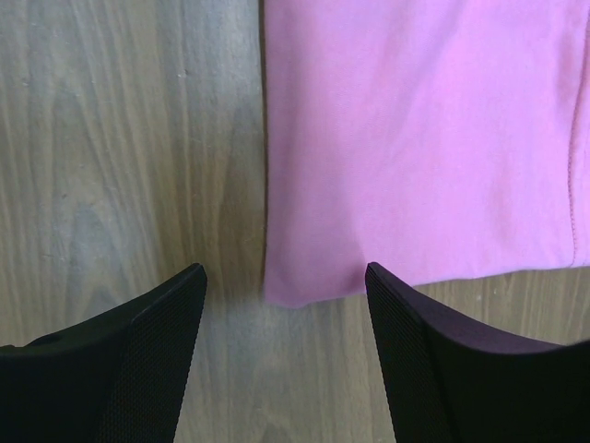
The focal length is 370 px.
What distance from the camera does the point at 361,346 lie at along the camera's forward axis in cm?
18.8

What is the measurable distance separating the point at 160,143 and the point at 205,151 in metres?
0.02

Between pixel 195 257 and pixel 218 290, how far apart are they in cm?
1.8

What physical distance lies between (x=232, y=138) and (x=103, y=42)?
0.06 meters

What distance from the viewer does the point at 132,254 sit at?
149 millimetres

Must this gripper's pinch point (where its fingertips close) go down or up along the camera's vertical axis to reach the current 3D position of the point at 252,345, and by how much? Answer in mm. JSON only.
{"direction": "down", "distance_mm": 38}

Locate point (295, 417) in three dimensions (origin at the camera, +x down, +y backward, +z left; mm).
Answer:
(100, -187, 1)

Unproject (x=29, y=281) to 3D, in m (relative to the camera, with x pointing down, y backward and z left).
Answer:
(0.022, -0.141, 0.105)

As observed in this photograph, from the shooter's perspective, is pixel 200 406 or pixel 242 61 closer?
pixel 242 61

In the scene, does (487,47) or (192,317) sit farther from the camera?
(487,47)

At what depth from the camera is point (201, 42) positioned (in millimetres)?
138

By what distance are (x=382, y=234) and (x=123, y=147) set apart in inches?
4.53

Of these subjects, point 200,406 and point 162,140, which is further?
point 200,406

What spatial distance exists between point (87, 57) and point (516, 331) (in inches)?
10.04

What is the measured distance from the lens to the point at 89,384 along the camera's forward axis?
0.07 meters

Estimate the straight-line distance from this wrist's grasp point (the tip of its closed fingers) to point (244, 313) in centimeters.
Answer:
3.4

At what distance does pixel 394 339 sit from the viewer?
0.11 m

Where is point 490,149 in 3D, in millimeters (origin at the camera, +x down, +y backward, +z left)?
(-36, -176, -94)

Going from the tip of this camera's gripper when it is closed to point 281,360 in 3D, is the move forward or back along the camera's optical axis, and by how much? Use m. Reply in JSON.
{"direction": "forward", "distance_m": 0.029}

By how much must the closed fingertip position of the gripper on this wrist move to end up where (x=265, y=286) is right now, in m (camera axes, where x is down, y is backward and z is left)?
(0.009, -0.017, 0.009)

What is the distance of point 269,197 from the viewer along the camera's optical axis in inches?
6.22

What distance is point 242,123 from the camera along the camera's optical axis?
14.9 cm

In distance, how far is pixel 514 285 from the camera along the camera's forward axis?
8.11 inches

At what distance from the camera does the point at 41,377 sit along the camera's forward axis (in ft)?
0.18
